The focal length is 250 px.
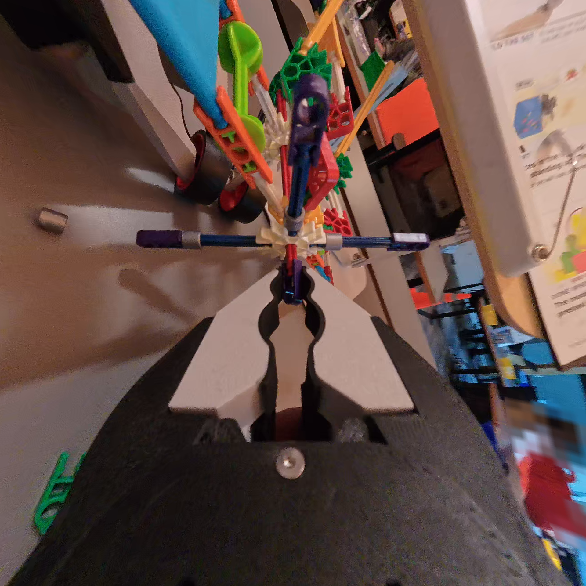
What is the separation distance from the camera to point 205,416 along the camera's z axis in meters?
0.062

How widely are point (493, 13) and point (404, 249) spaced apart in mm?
180

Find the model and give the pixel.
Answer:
(285,158)

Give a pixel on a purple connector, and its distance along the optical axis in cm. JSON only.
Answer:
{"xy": [293, 285], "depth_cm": 12.9}

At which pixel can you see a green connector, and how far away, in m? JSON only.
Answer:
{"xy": [52, 494], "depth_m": 0.099}

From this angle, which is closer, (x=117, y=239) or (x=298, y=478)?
(x=298, y=478)

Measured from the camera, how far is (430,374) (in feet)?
0.238

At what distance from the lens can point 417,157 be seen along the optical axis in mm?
1084

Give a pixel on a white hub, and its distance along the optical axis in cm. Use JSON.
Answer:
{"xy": [287, 239], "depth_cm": 12.8}

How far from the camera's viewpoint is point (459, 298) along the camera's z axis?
109.17 inches

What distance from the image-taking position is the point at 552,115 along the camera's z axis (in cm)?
17.6

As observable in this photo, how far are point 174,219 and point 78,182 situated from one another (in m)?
0.050

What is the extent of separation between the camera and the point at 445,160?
3.302 ft

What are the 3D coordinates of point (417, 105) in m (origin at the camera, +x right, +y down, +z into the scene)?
(0.689, -1.036, 1.356)

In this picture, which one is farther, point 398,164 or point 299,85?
point 398,164

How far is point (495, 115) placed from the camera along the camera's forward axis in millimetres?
149

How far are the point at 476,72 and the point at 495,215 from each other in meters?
0.087

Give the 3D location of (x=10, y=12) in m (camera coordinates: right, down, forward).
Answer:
(-0.119, -0.118, 0.104)

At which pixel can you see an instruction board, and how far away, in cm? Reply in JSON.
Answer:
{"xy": [523, 127], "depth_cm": 17.4}

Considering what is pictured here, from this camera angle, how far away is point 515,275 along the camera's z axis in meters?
0.174

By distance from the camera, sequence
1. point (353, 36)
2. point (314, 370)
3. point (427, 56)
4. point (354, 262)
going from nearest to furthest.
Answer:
point (314, 370) < point (427, 56) < point (354, 262) < point (353, 36)

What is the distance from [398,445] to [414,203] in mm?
1405

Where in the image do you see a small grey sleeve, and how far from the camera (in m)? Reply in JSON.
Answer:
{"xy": [52, 218], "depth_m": 0.114}
